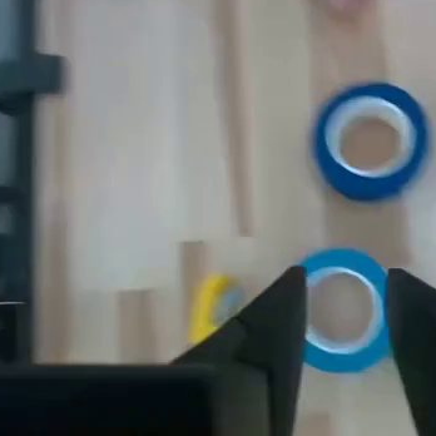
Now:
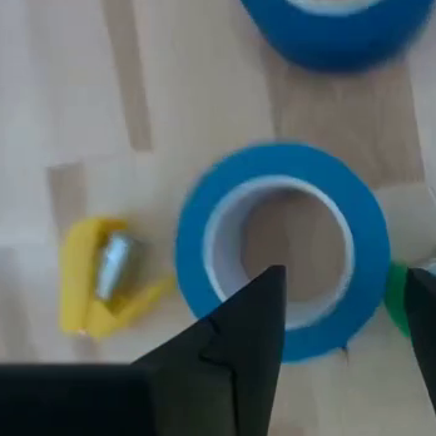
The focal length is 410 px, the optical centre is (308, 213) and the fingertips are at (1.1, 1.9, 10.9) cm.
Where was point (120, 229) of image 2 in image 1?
[229, 286]
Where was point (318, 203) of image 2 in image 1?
[358, 281]
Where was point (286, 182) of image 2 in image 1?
[340, 269]
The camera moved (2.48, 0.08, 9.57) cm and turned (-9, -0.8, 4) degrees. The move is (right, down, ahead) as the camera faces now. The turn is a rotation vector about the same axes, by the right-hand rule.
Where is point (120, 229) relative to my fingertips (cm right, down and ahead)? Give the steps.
Same point in image 1: (229, 286)
Lens distortion: small
Corrected for the turn = (229, 286) rotated by (9, 0.8, -4) degrees = (239, 226)
Disparity in x = 239 − 120 = 119 px
Pixels from centre = 239 − 308 = -69 px
Depth = (focal length × move right − pixels from centre × move ahead) / disparity = (410 × 2.48 − (-69) × 9.57) / 119 = (1016.8 − (-660.33)) / 119 = 1677.13 / 119 = 14.1 cm
Right of the camera = (x − centre x) × depth / focal length = (120 − 308) × 14.1 / 410 = -6.5 cm
Down from the camera = (y − centre y) × depth / focal length = (229 − 213) × 14.1 / 410 = 0.6 cm
Offset = (right, down, depth) − fingertips = (-6.5, 0.6, 14.1) − (1.1, 1.9, 10.9) = (-7.6, -1.3, 3.2) cm
Is that point where the fingertips would close? no
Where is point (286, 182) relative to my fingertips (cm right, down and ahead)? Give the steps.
Same point in image 1: (340, 269)
Lens distortion: small
Corrected for the turn = (340, 269) rotated by (9, 0.8, -4) degrees = (347, 202)
Disparity in x = 347 − 286 = 61 px
Pixels from centre = 347 − 308 = 39 px
Depth = (focal length × move right − pixels from centre × move ahead) / disparity = (410 × 2.48 − 39 × 9.57) / 61 = (1016.8 − 373.23) / 61 = 643.57 / 61 = 10.6 cm
Right of the camera = (x − centre x) × depth / focal length = (286 − 308) × 10.6 / 410 = -0.6 cm
Down from the camera = (y − centre y) × depth / focal length = (182 − 213) × 10.6 / 410 = -0.8 cm
Offset = (right, down, depth) − fingertips = (-0.6, -0.8, 10.6) − (1.1, 1.9, 10.9) = (-1.7, -2.7, -0.3) cm
Is that point where the fingertips would close? no
